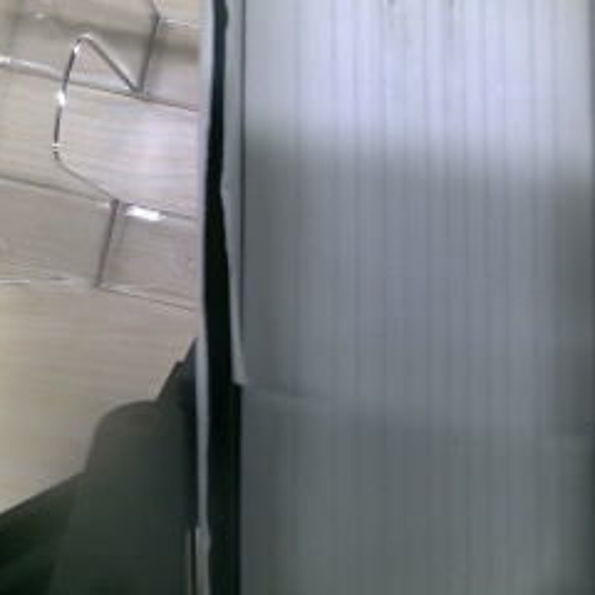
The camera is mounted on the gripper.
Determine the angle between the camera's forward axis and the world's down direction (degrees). 3
